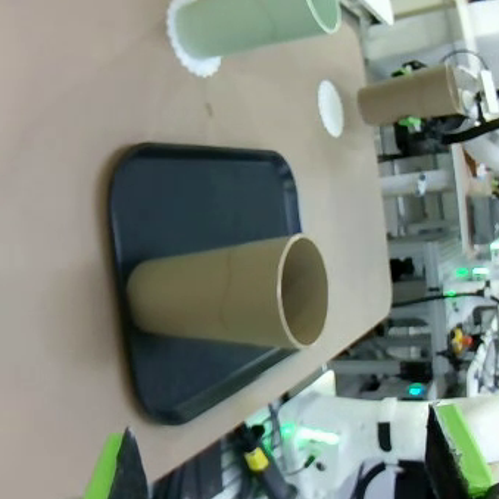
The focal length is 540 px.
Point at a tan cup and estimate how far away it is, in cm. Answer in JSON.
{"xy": [258, 293], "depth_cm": 36.6}
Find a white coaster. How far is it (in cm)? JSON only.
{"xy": [202, 66], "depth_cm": 57.8}
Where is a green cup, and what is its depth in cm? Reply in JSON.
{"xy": [287, 3], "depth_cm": 46.9}
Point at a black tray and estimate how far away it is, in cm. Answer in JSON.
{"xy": [178, 197], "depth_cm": 52.6}
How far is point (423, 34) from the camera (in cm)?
344.3
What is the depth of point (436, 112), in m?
0.844
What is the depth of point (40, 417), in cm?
36.2
